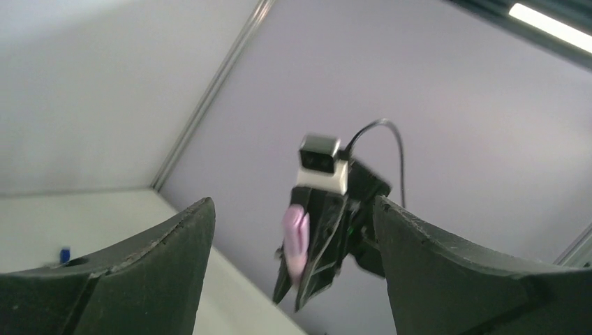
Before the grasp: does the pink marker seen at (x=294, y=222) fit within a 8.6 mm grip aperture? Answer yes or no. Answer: No
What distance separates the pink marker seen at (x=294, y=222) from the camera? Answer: 232 mm
